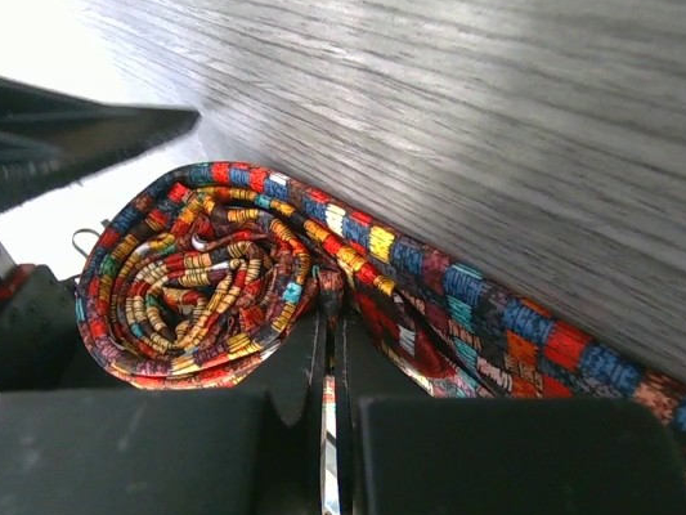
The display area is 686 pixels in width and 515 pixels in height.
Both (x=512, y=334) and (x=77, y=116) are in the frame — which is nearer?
(x=512, y=334)

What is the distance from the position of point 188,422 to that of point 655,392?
7.1 cm

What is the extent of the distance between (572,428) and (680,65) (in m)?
0.038

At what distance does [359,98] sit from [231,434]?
68mm

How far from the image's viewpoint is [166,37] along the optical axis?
13.9 cm

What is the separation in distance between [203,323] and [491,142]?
0.088 metres

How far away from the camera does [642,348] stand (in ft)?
0.249

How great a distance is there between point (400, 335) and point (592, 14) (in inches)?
3.26

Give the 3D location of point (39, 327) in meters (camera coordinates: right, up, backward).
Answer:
(-0.117, -0.027, -0.193)

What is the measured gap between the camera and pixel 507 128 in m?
0.070

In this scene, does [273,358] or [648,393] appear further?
[273,358]

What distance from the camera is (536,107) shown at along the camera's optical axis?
64mm

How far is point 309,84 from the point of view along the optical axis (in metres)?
0.100

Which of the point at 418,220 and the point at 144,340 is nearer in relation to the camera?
the point at 418,220

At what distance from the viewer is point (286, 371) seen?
3.58 inches

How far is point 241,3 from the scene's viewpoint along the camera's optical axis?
10.0 centimetres

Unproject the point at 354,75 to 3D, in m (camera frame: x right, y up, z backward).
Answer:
(0.002, 0.032, -0.088)

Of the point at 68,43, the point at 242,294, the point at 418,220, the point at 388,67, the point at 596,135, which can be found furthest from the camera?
the point at 68,43

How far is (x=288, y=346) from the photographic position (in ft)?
0.343

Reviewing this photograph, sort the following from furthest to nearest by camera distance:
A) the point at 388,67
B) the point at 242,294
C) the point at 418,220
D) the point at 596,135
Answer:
the point at 242,294 → the point at 418,220 → the point at 388,67 → the point at 596,135

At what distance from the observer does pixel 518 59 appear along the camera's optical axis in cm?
6.1

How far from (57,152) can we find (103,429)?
119 millimetres

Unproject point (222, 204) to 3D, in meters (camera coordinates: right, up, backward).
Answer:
(-0.035, 0.015, -0.145)
